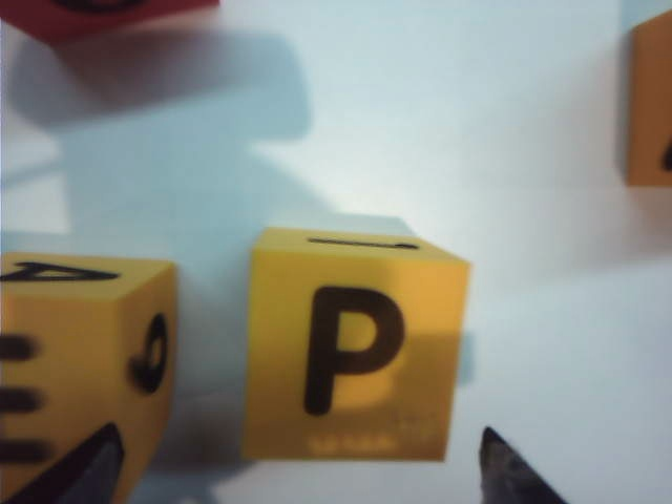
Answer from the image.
1. For a vector drawn from the cube seen at (x=649, y=162) to the yellow block seen at (x=355, y=314) in image coordinates, does its horizontal component point right or left?
left
2. Measuring horizontal pixel position from the image's left edge, is the yellow block seen at (x=355, y=314) nearer to that edge than the cube seen at (x=649, y=162)?
yes
